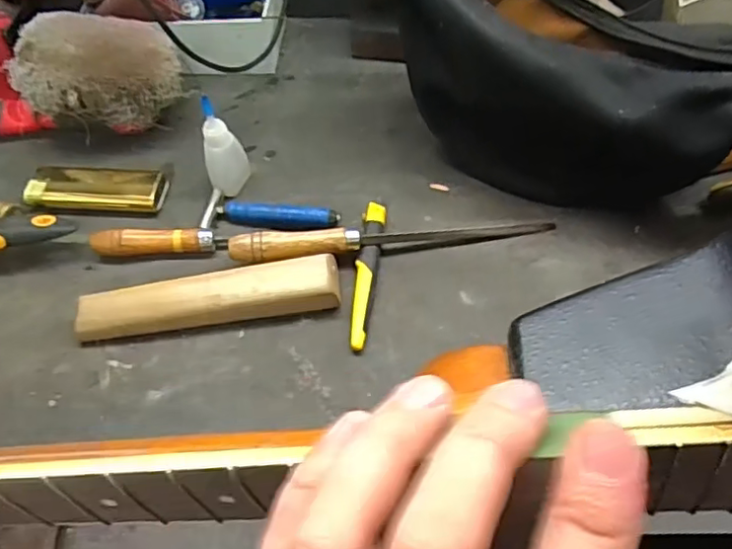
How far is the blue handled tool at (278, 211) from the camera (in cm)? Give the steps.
Edge pixels: (203, 213), (340, 215)
Actual size parallel to the image plane ≈ 10.5 cm
Size in pixels = √((340 - 203)² + (215 - 213)²) = 137 px
Focal length ≈ 610 px
Distance = focal length · actual size / size in pixels = 610 · 10.5 / 137 = 46.8 cm
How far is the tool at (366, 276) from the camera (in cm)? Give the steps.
Edge pixels: (377, 201), (351, 350)
Actual size parallel to the image plane ≈ 10.7 cm
Size in pixels = √((377 - 351)² + (350 - 201)²) = 151 px
Distance = focal length · actual size / size in pixels = 610 · 10.7 / 151 = 43.2 cm
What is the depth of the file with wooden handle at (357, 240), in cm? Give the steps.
Edge pixels: (227, 242), (553, 230)
Actual size parallel to the image plane ≈ 23.6 cm
Size in pixels = √((553 - 227)² + (242 - 230)²) = 326 px
Distance = focal length · actual size / size in pixels = 610 · 23.6 / 326 = 44.2 cm
